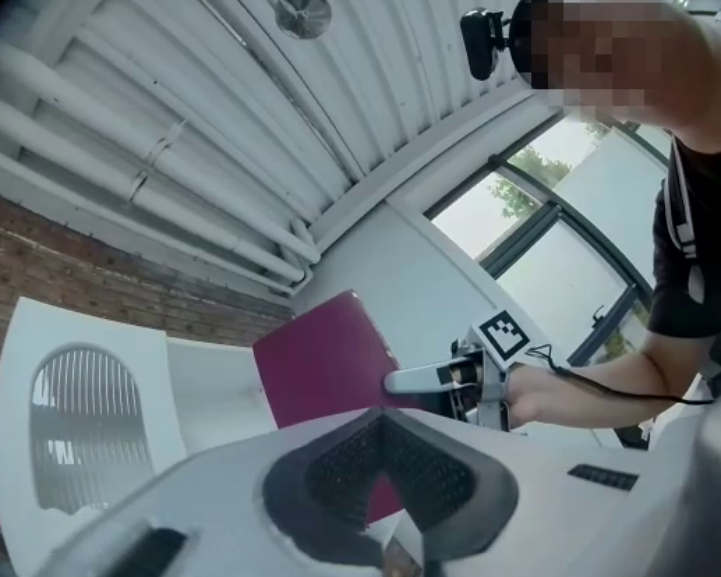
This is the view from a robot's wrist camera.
Question: What's the range from the camera to the book at (325, 371)? In millimeters, please. Roughly is fine.
Answer: The book at (325, 371) sits about 252 mm away.

Question: What's the range from the camera to the point at (427, 282)? In millimeters, please. Roughly is fine.
Answer: The point at (427, 282) sits about 1177 mm away.

Question: What's the range from the camera to the point at (320, 344)? In millimeters, please. Roughly is fine.
Answer: The point at (320, 344) sits about 269 mm away.

Question: What's the range from the camera to the point at (492, 275)? In millimeters, please. Roughly is fine.
Answer: The point at (492, 275) sits about 1262 mm away.

Question: What's the range from the camera to the point at (318, 321)? In millimeters, please. Roughly is fine.
Answer: The point at (318, 321) sits about 285 mm away.

Question: What's the range from the camera to the point at (536, 318)? In millimeters, please. Roughly is fine.
Answer: The point at (536, 318) sits about 1076 mm away.

Question: Tell me how far into the scene the point at (428, 337) sits, measured from the camera. In millimeters, please. Roughly is fine.
Answer: Roughly 1081 mm from the viewpoint.

